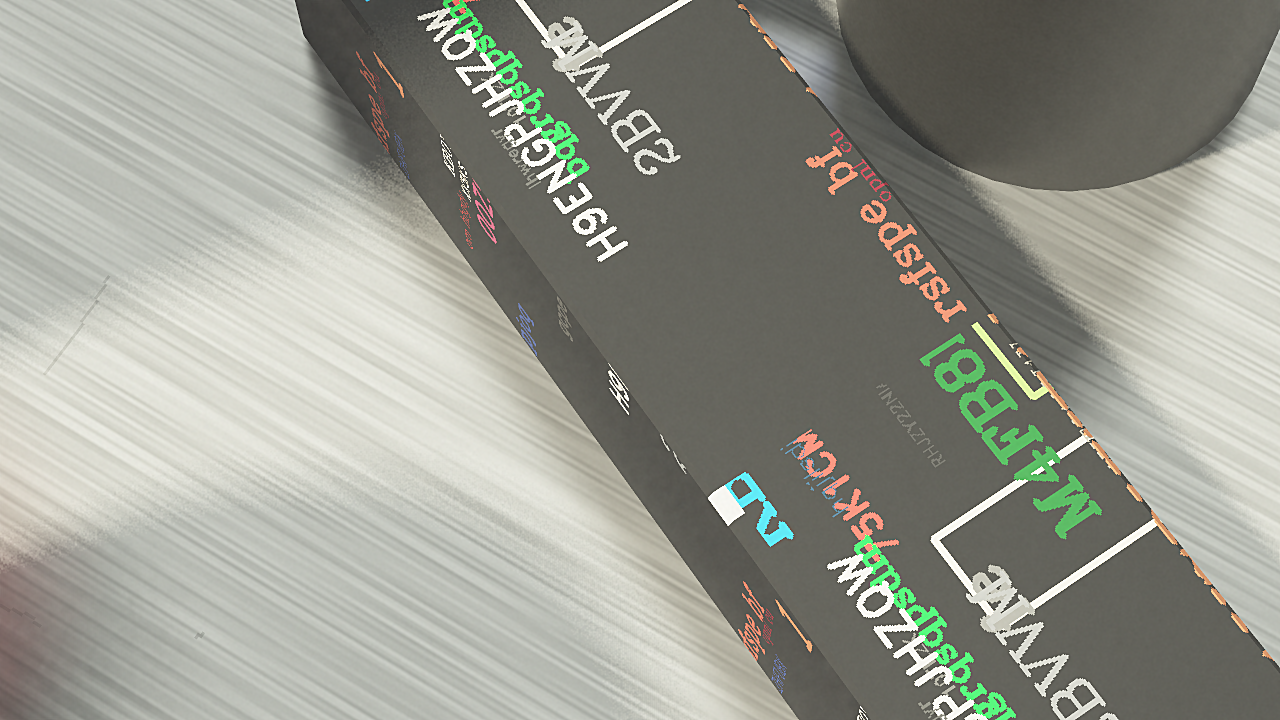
**What's the additional depth of the spot at pixel (823, 26) compared with the spot at pixel (584, 169)?
A. 51 mm B. 31 mm**
A

**What's the depth to the spot at pixel (1117, 419)?
A. 351 mm B. 631 mm**
A

**Q: distance between the spot at pixel (584, 169) and the spot at pixel (790, 120)?
A. 28 mm B. 52 mm**
A

**At what distance from the camera does the spot at pixel (671, 185) appear?
A. 325 mm B. 192 mm**
A

**How far does the camera sit from the spot at pixel (790, 120)?
A. 203 mm B. 77 mm C. 125 mm D. 328 mm**
D

**Need depth of the spot at pixel (559, 263) from the camera.
A. 197 mm B. 844 mm C. 320 mm D. 520 mm**
C

